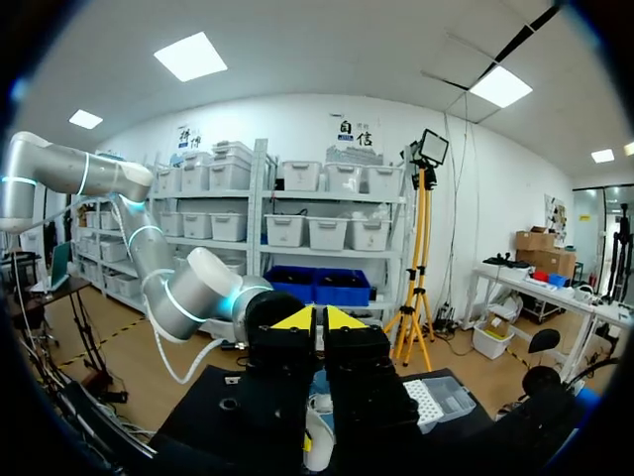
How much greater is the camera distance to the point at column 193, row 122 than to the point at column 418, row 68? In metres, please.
0.69 m.
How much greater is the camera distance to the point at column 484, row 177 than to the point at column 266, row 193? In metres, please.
0.51 m.
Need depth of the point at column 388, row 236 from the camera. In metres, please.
1.94 m.
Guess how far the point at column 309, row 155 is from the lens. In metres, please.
2.04 m.
